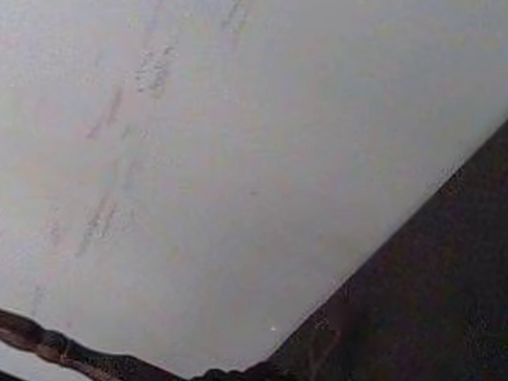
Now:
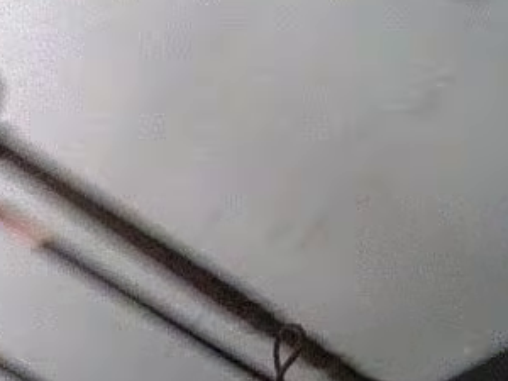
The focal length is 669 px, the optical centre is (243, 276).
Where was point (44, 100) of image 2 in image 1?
out of view
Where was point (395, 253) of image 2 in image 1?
[174, 238]
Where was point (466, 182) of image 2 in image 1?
[217, 155]
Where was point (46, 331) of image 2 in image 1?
out of view
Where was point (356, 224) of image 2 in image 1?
[128, 214]
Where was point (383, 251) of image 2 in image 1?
[163, 238]
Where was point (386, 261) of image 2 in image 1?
[169, 248]
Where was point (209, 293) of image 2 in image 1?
out of view
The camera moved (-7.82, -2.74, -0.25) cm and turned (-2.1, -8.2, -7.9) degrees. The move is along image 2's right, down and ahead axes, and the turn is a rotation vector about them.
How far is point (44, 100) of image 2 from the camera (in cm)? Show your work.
Match in image 1: out of view, so can't triangulate
Depth by eye ≈ 43.8 cm
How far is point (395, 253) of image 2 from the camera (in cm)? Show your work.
Match in image 1: (174, 238)
Lens distortion: small
Corrected for the turn = (174, 238) rotated by (2.1, 8.2, 7.9) degrees = (277, 211)
Parallax in x = 277 − 395 = -118 px
Pixels from centre = 277 − 243 = 34 px
Depth = (focal length × move right − pixels from centre × move ahead) / parallax = (669 × (-7.82) − 34 × (-0.25)) / (-118) = (-5231.58 − (-8.5)) / (-118) = -5223.08 / (-118) = 44.3 cm
